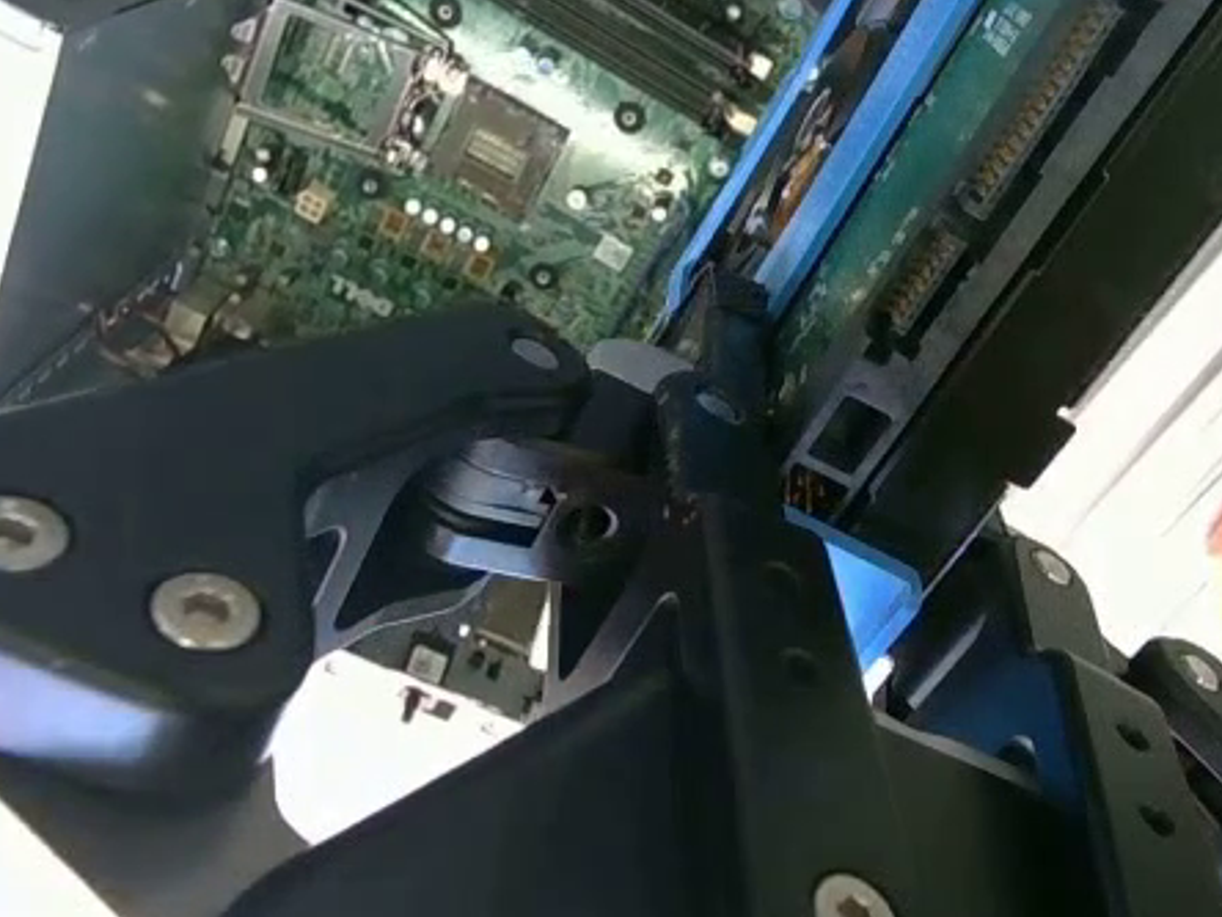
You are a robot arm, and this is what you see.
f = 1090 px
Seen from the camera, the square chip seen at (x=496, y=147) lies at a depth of 16.5 inches.
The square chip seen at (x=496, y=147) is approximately 1.6 inches in width.
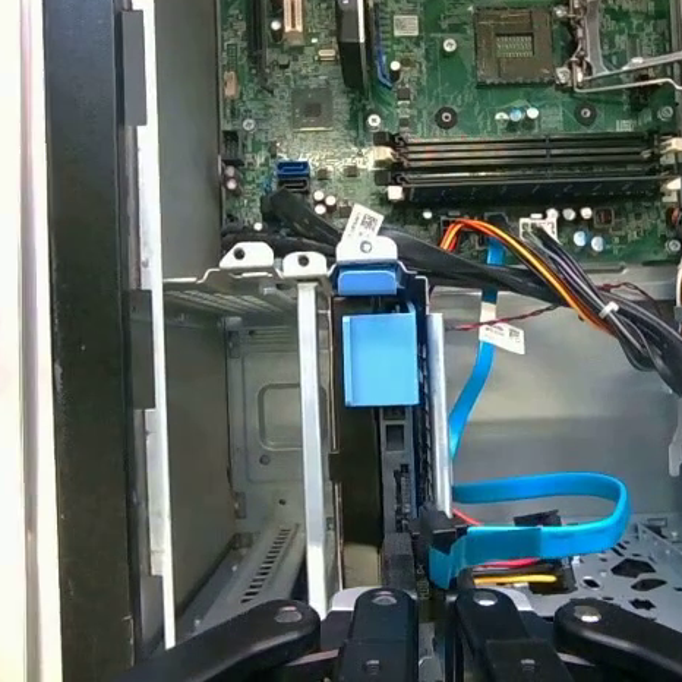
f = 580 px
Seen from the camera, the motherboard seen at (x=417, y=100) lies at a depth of 12.2 inches.
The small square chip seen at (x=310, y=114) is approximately 0.9 inches in width.
